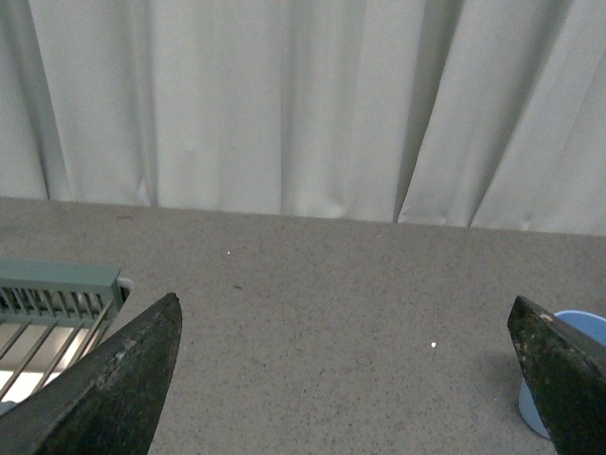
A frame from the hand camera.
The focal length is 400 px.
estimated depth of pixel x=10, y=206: 63.4 centimetres
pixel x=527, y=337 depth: 9.0 centimetres
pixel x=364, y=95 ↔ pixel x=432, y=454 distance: 43.0 centimetres
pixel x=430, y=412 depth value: 37.5 centimetres
